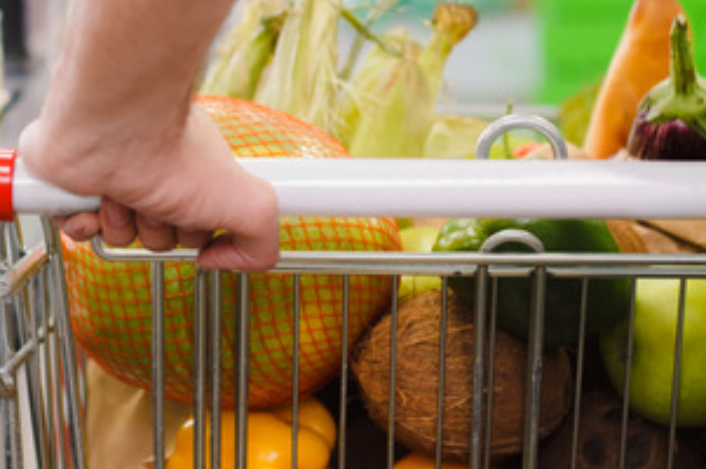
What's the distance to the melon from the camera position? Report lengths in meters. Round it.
1.5
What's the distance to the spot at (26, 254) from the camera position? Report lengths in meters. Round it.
1.5
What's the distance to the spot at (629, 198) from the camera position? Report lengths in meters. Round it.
1.4
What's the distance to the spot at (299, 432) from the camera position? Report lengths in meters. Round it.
1.5
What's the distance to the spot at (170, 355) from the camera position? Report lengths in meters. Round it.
1.6
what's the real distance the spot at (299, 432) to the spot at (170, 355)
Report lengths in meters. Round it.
0.1
